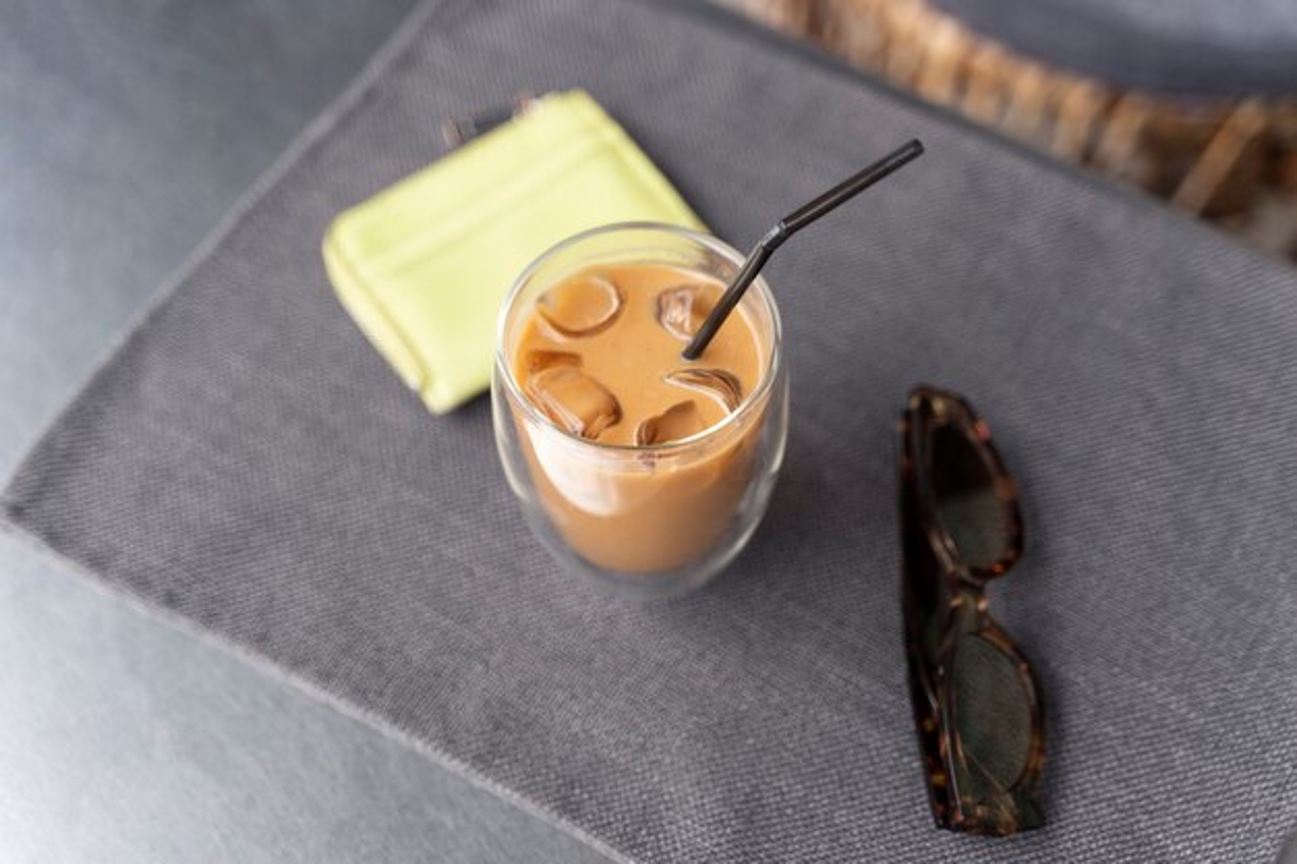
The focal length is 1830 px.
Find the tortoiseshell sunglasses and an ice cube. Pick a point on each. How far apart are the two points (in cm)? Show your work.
Tortoiseshell sunglasses: pixel (960, 622), depth ≈ 57.3 cm
Ice cube: pixel (574, 400), depth ≈ 53.0 cm
Offset across the image ≈ 13.7 cm
Depth offset = 57.3 - 53.0 = 4.3 cm
Distance = √(offset across the image² + depth offset²) = √(13.7² + 4.3²) = 14.4 cm
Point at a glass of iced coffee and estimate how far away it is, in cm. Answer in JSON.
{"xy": [641, 407], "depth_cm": 53.7}
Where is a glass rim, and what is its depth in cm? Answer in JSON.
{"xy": [645, 448], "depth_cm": 51.3}
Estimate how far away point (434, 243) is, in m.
0.631
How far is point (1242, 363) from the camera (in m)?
0.620
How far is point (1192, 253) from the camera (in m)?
0.641
